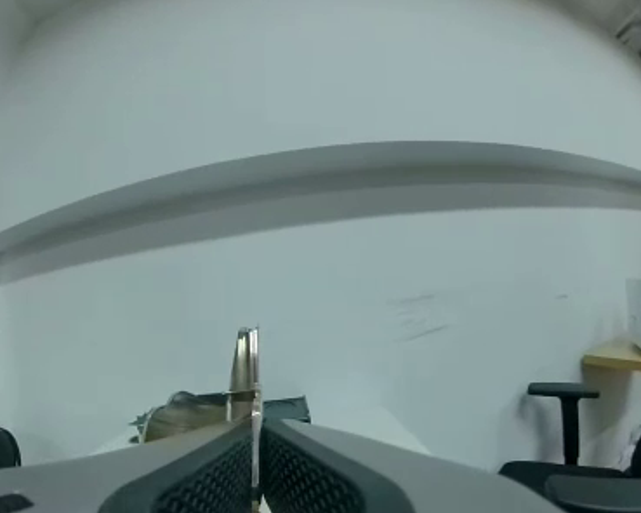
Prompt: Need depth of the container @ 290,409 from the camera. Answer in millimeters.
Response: 606 mm, roughly.

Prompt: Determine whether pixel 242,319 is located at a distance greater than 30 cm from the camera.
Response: Yes.

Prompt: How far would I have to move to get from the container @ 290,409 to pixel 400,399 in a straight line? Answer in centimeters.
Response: They're about 34.4 cm apart.

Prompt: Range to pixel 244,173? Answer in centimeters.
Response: I'd say 74.3 cm.

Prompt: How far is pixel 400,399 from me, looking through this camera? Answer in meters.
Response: Estimated at 0.727 m.

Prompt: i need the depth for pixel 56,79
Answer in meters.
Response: I'd say 0.710 m.

